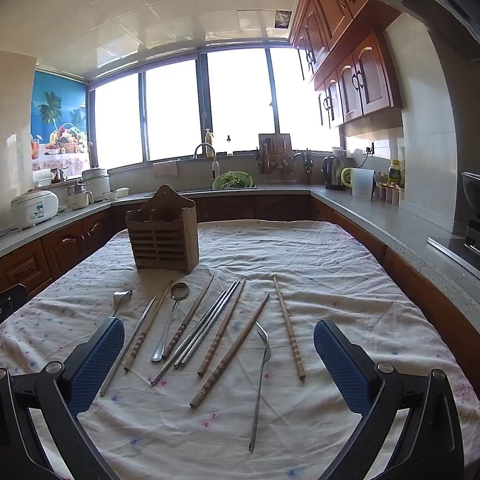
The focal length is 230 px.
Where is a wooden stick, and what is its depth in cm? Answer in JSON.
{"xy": [201, 394], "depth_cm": 20.3}
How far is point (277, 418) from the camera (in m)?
0.169
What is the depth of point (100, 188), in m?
1.755
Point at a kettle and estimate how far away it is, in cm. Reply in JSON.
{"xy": [333, 165], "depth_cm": 128.4}
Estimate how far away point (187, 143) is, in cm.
204.4
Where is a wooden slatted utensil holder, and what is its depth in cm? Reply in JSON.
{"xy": [162, 230], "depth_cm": 46.6}
